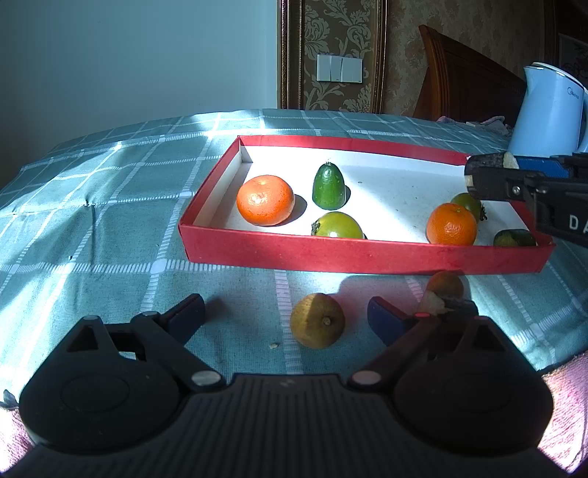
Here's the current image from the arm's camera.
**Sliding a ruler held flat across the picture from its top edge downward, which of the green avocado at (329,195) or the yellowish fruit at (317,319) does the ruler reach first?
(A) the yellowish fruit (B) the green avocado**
(B)

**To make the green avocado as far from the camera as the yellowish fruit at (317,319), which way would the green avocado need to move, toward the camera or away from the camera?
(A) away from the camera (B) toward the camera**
(B)

